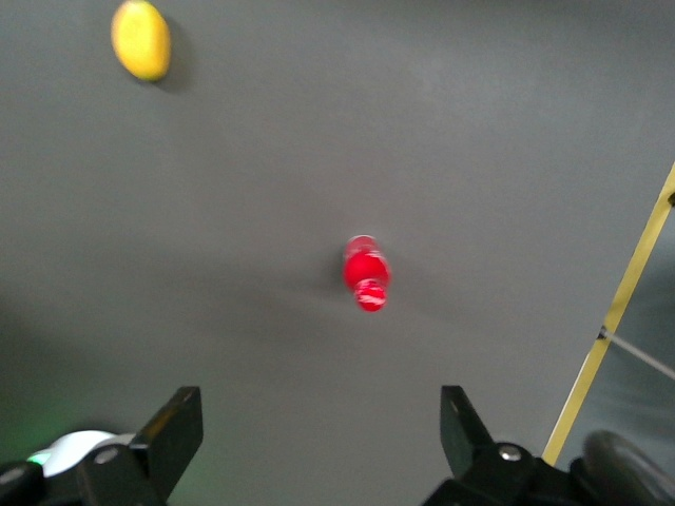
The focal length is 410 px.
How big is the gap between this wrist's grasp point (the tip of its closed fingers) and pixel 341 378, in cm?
46.4

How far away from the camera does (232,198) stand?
1.749ft

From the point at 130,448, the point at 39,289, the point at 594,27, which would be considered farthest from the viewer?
the point at 39,289

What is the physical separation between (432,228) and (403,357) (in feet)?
0.641

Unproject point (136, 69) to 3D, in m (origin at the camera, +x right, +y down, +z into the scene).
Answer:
(-0.239, -0.215, 0.468)

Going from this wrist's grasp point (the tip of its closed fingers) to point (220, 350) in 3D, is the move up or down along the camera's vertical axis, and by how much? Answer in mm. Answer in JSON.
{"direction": "down", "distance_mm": 87}

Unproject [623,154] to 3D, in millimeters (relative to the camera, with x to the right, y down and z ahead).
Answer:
(367, -130, 525)

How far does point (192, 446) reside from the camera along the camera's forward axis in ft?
0.433

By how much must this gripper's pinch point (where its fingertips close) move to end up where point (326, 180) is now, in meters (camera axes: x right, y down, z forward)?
(-0.011, -0.148, 0.372)

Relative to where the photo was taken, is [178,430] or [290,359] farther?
[290,359]

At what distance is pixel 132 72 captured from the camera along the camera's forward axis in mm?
473

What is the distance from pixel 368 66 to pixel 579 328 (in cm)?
47.1

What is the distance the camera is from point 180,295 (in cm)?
56.6

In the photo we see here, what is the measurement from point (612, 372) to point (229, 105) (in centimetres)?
181.0

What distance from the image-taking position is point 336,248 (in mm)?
550

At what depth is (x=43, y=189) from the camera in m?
0.527

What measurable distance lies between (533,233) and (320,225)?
28.9cm

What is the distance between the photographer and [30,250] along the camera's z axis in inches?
21.52

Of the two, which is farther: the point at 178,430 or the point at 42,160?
the point at 42,160

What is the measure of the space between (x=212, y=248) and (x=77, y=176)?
0.194 m

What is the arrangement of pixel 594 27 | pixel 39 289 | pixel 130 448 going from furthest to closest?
pixel 39 289 > pixel 594 27 > pixel 130 448

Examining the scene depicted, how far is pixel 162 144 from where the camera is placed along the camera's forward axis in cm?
51.6

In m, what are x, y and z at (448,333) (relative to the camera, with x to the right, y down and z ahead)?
(0.153, 0.115, 0.585)

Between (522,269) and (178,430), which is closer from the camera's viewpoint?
(178,430)

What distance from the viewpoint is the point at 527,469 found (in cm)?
8.8

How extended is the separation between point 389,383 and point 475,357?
13.1cm

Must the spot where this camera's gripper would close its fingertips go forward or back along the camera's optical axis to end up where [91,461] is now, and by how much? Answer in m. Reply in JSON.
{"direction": "back", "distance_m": 0.058}
